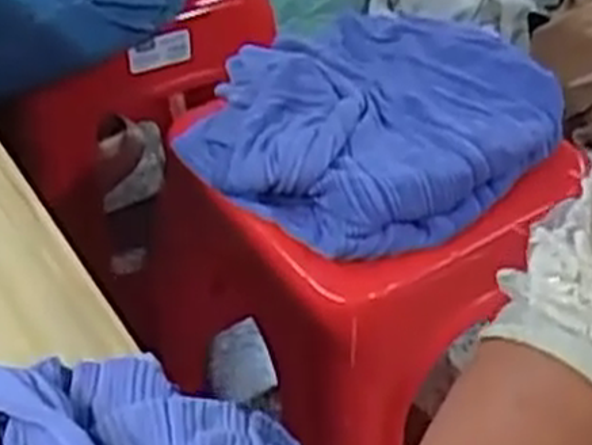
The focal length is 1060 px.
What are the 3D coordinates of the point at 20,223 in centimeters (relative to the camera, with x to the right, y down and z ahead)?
(-14.5, 0.0, 56.7)

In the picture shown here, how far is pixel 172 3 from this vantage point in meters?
1.060

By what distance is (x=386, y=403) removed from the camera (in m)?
0.903

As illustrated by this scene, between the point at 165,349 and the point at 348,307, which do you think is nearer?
the point at 348,307

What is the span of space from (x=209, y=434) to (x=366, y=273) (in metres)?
0.419

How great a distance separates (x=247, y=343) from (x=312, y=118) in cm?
54.9

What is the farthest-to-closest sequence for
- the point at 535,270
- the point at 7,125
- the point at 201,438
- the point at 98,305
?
1. the point at 7,125
2. the point at 98,305
3. the point at 201,438
4. the point at 535,270

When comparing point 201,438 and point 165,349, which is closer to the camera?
point 201,438

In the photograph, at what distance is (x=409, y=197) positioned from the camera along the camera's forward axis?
0.838m

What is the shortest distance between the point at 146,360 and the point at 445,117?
482 millimetres

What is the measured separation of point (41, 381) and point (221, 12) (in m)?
0.772

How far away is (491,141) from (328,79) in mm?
161

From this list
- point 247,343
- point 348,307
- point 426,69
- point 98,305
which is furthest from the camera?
point 247,343

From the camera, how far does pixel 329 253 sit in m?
0.846

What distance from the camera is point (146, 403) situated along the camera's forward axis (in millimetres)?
460

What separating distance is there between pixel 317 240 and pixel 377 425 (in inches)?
6.81

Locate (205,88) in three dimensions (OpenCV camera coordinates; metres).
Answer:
(-0.100, -0.147, 1.173)

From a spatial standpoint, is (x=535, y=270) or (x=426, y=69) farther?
(x=426, y=69)

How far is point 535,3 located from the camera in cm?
189.3

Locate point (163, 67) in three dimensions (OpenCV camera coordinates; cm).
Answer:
(-14.2, -16.6, 114.1)

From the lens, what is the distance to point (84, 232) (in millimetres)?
1298

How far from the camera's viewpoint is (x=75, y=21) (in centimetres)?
99.8

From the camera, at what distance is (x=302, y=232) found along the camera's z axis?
874mm
